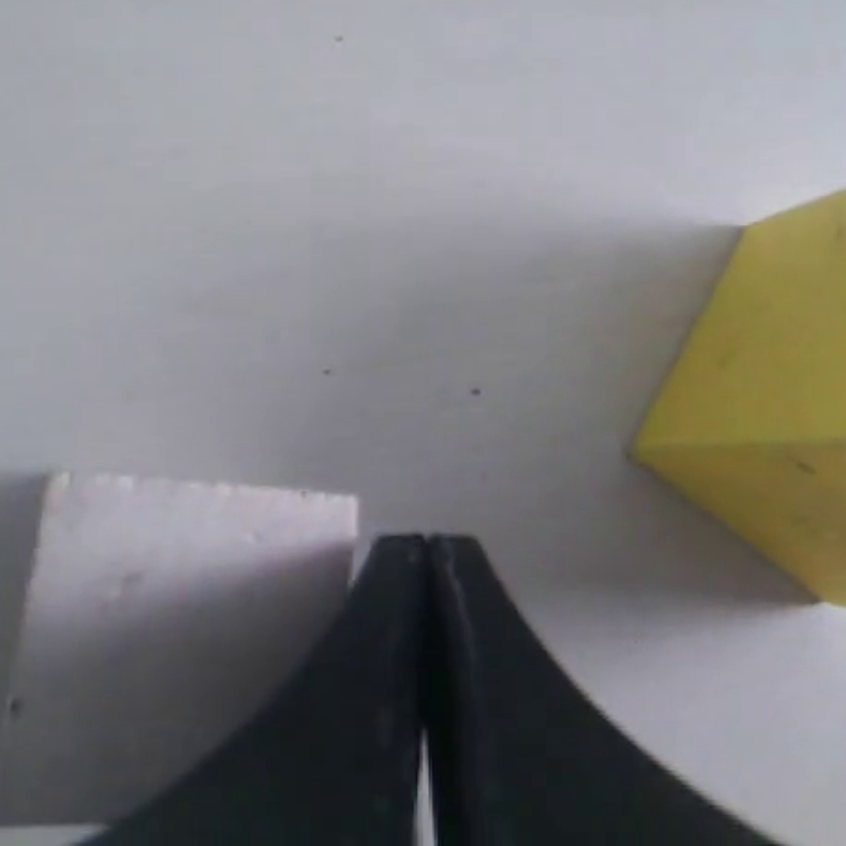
**Question:** From the hand camera, give the yellow cube's vertical offset from the gripper centerline. I need it in meters.
**Answer:** up 0.017 m

**Question:** Is the yellow cube to your left, gripper-wise?
A) Yes
B) No
**Answer:** B)

**Question:** For this image, determine the depth of the yellow cube.
A) 0.138 m
B) 0.253 m
**Answer:** A)

